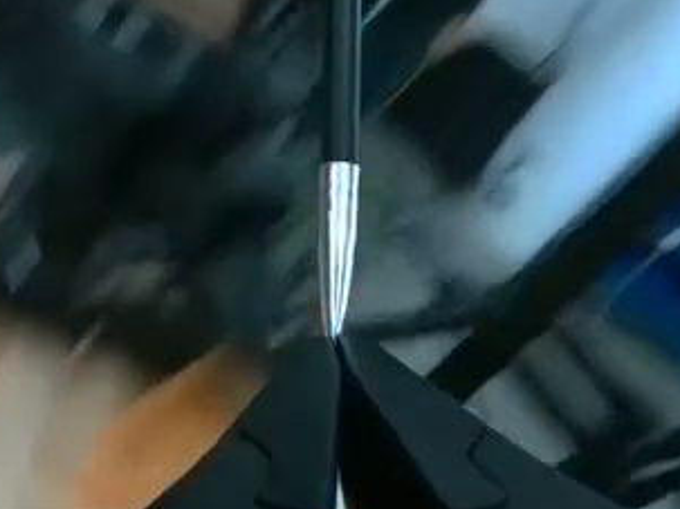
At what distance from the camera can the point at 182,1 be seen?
173.5 centimetres

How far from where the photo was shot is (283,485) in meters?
0.063

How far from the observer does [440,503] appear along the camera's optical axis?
62 millimetres

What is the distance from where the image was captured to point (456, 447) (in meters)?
0.073

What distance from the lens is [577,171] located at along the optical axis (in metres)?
3.354

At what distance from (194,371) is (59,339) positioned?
0.395ft

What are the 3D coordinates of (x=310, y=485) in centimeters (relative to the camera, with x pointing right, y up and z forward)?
(-0.3, -2.0, 6.4)

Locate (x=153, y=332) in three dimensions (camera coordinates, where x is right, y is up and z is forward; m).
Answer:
(-0.173, -0.073, 0.660)

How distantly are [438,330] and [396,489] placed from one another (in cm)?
62.3

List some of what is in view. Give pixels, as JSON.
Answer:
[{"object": "thin dark brush", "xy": [344, 36]}]

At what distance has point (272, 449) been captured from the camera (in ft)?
0.230

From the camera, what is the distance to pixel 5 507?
0.456 meters

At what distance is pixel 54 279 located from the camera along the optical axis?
61.6 centimetres

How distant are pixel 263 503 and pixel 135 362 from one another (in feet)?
2.002
